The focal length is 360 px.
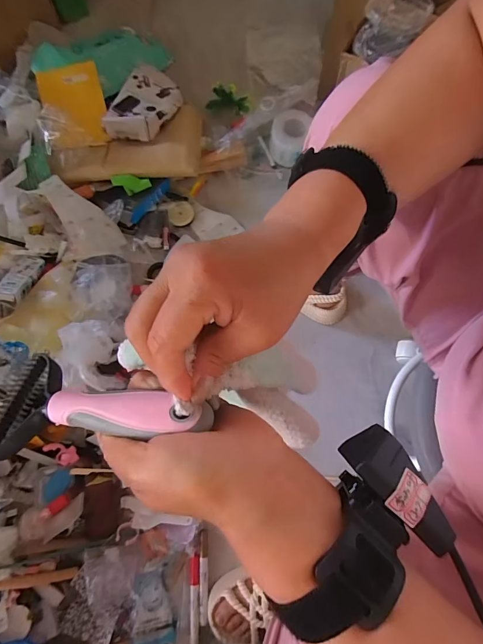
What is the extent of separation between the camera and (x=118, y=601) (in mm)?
547

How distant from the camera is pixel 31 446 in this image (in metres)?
0.63

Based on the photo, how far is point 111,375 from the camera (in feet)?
2.21

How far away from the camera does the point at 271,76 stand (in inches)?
37.76

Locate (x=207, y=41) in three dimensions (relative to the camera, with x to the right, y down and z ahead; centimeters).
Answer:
(-10.5, -84.5, 112.5)

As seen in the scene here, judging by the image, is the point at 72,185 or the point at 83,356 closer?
the point at 83,356

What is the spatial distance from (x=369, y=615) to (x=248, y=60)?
3.819 ft

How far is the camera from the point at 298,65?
0.97m

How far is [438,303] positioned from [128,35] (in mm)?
995

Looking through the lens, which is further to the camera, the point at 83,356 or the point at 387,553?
the point at 83,356

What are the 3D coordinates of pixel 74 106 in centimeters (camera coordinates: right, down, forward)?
(-38.3, -48.8, 83.5)

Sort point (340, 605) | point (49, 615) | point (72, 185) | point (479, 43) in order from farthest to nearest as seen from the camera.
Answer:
point (72, 185), point (49, 615), point (479, 43), point (340, 605)

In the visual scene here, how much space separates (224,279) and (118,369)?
567 millimetres

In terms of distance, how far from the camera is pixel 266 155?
2.838 feet

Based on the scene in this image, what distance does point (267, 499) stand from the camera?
171mm

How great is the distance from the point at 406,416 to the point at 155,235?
0.63 m

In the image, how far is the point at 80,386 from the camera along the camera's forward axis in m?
0.63

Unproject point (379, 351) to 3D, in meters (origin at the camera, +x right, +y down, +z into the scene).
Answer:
(0.277, 0.062, 0.725)

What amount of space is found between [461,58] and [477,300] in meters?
0.22

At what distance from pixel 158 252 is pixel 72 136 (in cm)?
29.8

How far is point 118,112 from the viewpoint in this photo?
802 millimetres

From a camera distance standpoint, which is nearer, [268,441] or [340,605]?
[340,605]

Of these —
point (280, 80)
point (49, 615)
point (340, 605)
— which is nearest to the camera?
point (340, 605)
